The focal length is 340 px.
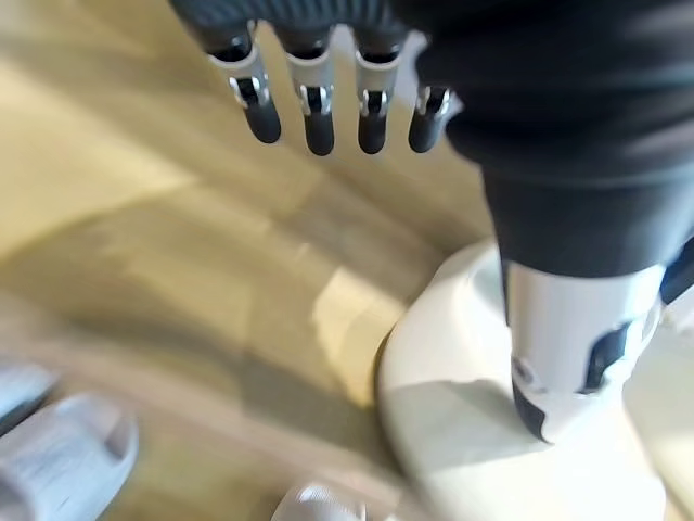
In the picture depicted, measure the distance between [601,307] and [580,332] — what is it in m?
0.010

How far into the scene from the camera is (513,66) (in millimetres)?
55

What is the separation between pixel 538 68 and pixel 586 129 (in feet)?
0.043

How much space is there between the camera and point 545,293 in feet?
0.284

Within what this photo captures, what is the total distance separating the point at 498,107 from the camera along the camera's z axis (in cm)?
6.2

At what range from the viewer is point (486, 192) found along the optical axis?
8.2cm

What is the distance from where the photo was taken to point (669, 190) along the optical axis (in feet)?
0.200

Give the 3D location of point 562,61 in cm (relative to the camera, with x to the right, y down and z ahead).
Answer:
(3.1, -3.2, 5.0)

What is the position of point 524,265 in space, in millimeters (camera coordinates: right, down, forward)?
(43, -4, 85)

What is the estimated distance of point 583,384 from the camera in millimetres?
104

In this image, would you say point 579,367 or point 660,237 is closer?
point 660,237

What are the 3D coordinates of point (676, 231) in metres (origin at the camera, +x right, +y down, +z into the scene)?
(0.065, -0.010, 0.068)

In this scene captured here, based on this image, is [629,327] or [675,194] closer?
[675,194]

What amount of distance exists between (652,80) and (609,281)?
0.143 feet

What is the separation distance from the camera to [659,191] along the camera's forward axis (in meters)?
0.061

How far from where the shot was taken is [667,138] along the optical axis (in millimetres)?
54

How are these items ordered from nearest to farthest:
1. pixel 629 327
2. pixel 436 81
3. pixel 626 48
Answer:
pixel 626 48
pixel 436 81
pixel 629 327

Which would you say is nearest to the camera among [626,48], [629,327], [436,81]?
[626,48]

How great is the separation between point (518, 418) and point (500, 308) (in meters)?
0.072

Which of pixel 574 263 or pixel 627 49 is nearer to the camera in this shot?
pixel 627 49

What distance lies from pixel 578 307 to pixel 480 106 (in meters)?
0.055

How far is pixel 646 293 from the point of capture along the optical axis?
0.080m
